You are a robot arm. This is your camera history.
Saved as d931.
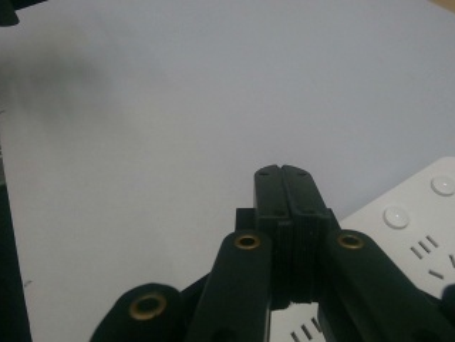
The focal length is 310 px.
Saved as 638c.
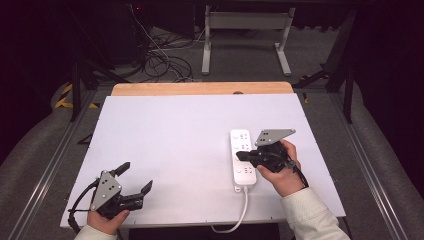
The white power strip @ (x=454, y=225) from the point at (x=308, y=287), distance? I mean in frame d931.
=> approx. 6.1 in
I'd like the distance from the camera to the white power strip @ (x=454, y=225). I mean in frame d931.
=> approx. 6.9 in
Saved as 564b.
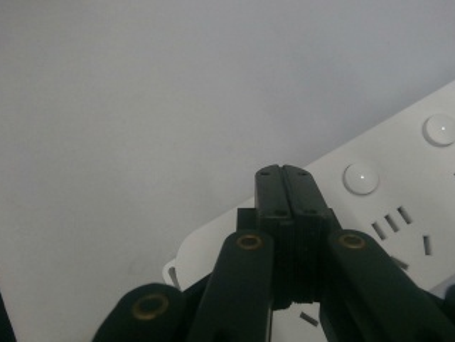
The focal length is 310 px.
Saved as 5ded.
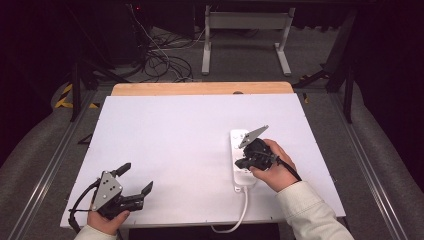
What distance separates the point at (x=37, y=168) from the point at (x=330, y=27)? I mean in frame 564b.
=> approx. 7.6 in
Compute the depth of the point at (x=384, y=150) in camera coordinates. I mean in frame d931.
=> approx. 9.8 in
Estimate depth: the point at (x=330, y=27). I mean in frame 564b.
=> approx. 7.3 in
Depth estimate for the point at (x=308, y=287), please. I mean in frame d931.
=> approx. 2.8 in
